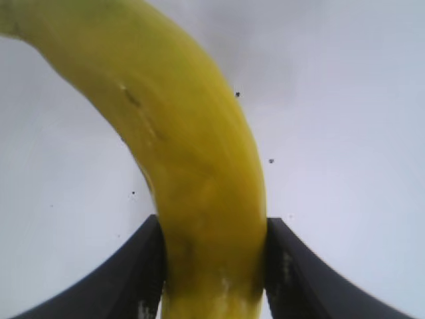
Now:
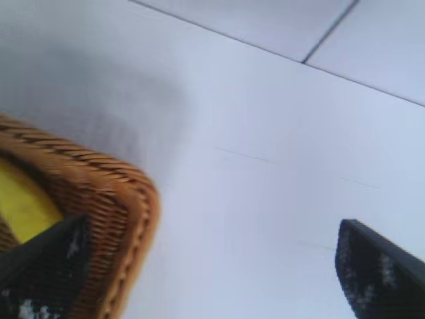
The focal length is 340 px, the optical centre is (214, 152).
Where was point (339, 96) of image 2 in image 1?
out of view
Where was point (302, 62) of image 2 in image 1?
out of view
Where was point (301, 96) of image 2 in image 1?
out of view
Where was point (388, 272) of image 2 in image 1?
on the gripper
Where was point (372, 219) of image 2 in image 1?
out of view
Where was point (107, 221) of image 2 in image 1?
out of view
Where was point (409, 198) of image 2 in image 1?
out of view
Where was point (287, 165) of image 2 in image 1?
out of view
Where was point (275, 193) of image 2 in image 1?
out of view
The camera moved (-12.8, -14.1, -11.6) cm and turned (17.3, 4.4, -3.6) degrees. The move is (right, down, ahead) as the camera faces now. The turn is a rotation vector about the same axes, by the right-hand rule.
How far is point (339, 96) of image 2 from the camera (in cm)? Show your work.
Same point in image 1: out of view, so can't triangulate
Estimated depth ≈ 36.2 cm
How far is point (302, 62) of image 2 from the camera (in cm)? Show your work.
Same point in image 1: out of view, so can't triangulate
Estimated depth ≈ 36.2 cm
